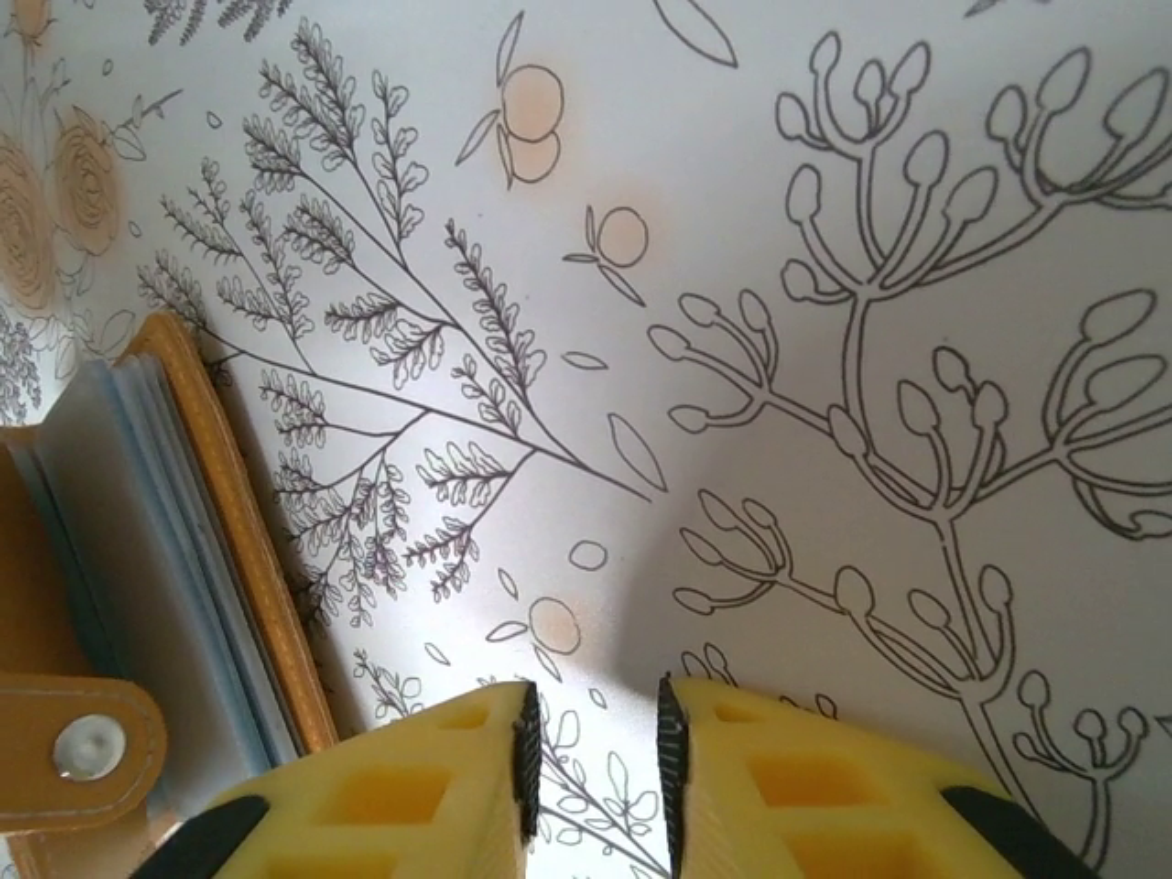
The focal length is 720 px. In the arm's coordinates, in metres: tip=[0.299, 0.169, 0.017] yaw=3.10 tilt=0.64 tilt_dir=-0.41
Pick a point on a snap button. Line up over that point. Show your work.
Snap button: at (83, 748)
Spot straight below the gripper: (625, 689)
Offset right in the image ≈ -0.074 m
Offset up in the image ≈ -0.015 m
Image right, in the arm's axes = (cos(yaw), sin(yaw)) = (cos(3.10), sin(3.10)) = (-0.999, 0.042)
Image up, in the arm's axes = (-sin(yaw), cos(yaw)) = (-0.042, -0.999)
Move = offset right × image right + offset up × image up = -0.074 × (-0.999, 0.042) + (-0.015) × (-0.042, -0.999) = (0.075, 0.012) m
Target = tip + move = (0.299, 0.169) + (0.075, 0.012) = (0.374, 0.181) m
Length of the move = √(0.075² + 0.012²) = 0.076 m
Lined up before moving (within 0.02 m)? 0.076 ≥ 0.02, so no
